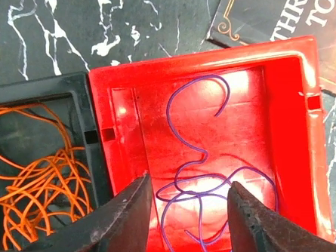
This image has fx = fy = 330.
Would you say the red bin located at (x=314, y=152) lies more than 40 cm from where the camera is?
1: No 2: Yes
-> 1
Compute the norm of the vector from the red bin located at (x=314, y=152) to point (x=230, y=182).
1: 9.2 cm 2: 6.1 cm
-> 1
What's the camera depth reading for point (x=230, y=182)?
1: 35.9 cm 2: 25.4 cm
-> 2
What distance is point (x=235, y=151) from the camera at?
1: 25.1 cm 2: 49.6 cm
-> 1
If I'm looking through this camera, how far away is point (x=282, y=106)?
1: 11.9 cm 2: 20.9 cm 3: 6.8 cm
-> 2
depth from camera for point (x=321, y=251)
1: 4.4 cm 2: 9.8 cm 3: 6.6 cm 4: 3.0 cm
-> 3
